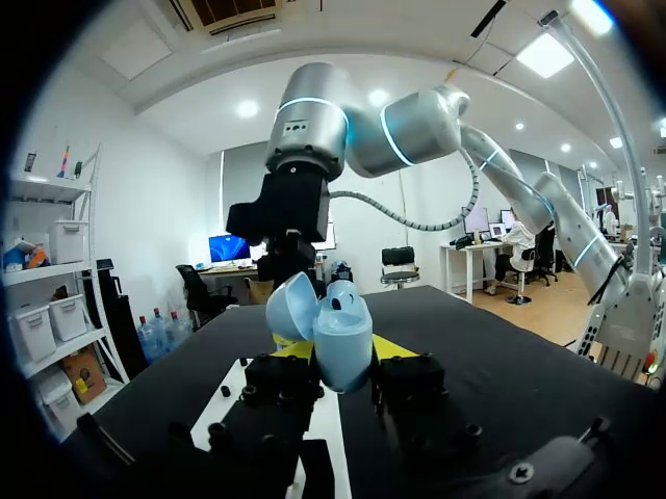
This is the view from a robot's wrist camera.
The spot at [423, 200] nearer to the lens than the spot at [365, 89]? nope
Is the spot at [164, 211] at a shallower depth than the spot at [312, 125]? nope
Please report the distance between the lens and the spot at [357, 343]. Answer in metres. 0.08
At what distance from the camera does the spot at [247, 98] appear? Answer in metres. 1.68
